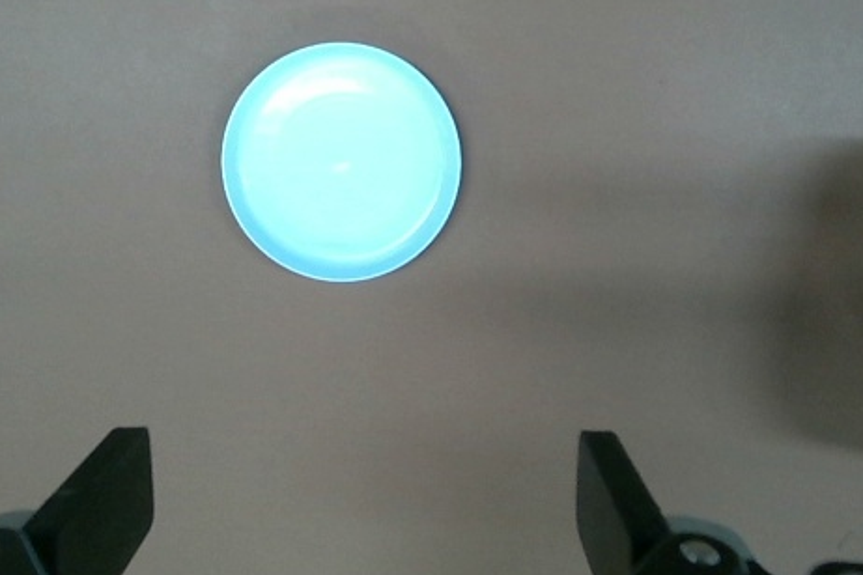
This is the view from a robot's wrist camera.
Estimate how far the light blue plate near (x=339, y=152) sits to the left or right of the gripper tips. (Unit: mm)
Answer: My estimate is 46 mm left.
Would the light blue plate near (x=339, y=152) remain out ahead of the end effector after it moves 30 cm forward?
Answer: Yes
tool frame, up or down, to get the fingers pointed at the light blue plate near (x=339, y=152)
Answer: Go up.
